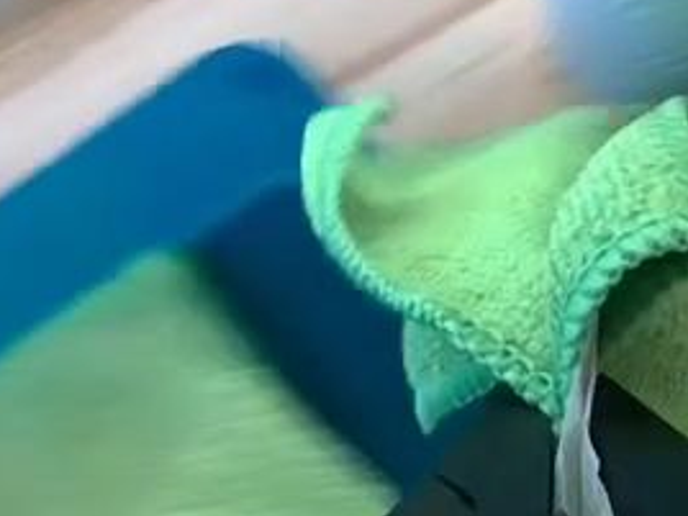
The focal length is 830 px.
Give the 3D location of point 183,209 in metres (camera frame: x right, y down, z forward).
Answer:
(-0.046, -0.014, 0.257)

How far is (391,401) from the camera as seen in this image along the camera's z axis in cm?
24.7

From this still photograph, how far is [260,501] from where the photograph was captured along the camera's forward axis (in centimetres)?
22.9

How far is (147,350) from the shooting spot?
24.6cm

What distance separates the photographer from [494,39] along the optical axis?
0.898 ft

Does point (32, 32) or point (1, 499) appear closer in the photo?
point (1, 499)

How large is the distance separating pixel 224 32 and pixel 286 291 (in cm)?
9.2

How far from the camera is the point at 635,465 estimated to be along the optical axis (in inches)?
2.88

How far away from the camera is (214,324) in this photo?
0.249 metres

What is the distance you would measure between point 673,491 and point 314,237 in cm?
20.1

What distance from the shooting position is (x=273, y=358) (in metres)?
0.253

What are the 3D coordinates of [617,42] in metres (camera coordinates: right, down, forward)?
(0.068, -0.054, 0.200)

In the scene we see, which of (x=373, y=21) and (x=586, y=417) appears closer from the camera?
(x=586, y=417)

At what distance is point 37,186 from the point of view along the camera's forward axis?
22.3 centimetres

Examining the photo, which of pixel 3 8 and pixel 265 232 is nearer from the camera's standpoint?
pixel 265 232

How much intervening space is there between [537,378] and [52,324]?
18.9 centimetres

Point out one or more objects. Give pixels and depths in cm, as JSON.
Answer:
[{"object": "green towel", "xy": [568, 368], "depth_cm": 9.1}]

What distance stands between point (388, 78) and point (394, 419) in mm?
111
